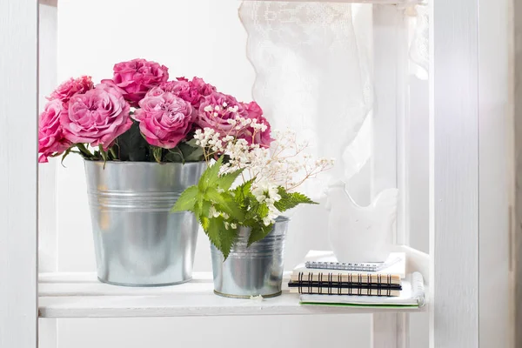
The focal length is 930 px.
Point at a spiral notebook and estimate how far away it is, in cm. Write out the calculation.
Location: (401, 300)
Opposite edges: (301, 304), (424, 292)
Size in the image = √((424 − 301)² + (304 − 292)²) = 124 px
True size ≈ 15.3 cm
Distance from the camera = focal length × true size / size in the image = 930 × 15.3 / 124 = 114.8 cm
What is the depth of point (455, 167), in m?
1.16
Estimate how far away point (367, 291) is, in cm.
115.4
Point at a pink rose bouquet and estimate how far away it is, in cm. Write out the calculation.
Location: (144, 117)
Opposite edges: (40, 117), (266, 120)
Size in the image = √((266 − 40)² + (120 − 117)²) = 226 px
True size ≈ 29.7 cm
Distance from the camera = focal length × true size / size in the image = 930 × 29.7 / 226 = 122.2 cm
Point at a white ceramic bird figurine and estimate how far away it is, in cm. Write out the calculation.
Location: (361, 225)
Opposite edges: (342, 182), (375, 261)
Size in the image = √((375 − 342)² + (261 − 182)²) = 86 px
True size ≈ 12.2 cm
Distance from the camera = focal length × true size / size in the image = 930 × 12.2 / 86 = 131.9 cm
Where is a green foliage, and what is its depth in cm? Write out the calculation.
Location: (231, 207)
Opposite edges: (177, 200), (313, 202)
Size in the image = √((313 − 177)² + (202 − 200)²) = 136 px
True size ≈ 16.8 cm
Distance from the camera = focal length × true size / size in the image = 930 × 16.8 / 136 = 114.9 cm
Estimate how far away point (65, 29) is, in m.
1.62
